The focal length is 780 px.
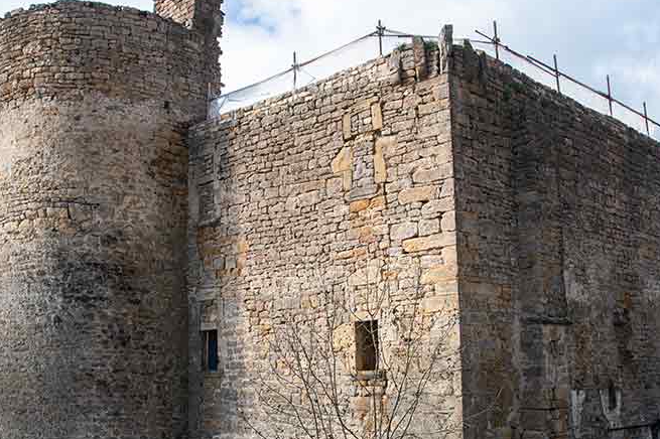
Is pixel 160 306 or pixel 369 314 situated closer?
pixel 369 314

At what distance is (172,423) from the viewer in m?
11.0

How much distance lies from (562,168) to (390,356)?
3657 millimetres

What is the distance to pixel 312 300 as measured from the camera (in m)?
9.94

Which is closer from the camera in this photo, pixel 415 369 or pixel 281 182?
pixel 415 369

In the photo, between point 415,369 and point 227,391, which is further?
point 227,391

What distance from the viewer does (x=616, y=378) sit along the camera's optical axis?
11.4m

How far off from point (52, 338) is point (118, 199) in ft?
6.89

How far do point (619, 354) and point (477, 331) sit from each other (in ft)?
12.4

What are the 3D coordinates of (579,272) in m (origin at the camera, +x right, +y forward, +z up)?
(3.37, 10.77, -0.72)

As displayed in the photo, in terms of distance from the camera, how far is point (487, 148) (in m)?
9.58

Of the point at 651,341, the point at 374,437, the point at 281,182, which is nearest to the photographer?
the point at 374,437

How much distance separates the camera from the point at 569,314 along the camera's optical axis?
10383 mm

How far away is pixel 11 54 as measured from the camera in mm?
11210

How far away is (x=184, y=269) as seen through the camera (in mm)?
11454

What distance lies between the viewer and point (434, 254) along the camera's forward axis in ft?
29.3

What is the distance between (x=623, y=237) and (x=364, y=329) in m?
4.90

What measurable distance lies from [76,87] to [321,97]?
3.54 metres

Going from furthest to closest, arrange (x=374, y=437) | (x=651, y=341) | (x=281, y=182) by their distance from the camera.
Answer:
1. (x=651, y=341)
2. (x=281, y=182)
3. (x=374, y=437)

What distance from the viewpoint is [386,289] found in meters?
9.28

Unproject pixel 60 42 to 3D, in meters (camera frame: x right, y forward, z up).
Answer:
(-3.83, 11.04, 2.52)

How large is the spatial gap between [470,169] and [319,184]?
197 cm

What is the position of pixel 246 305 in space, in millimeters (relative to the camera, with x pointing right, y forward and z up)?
(-1144, 10665, -1176)
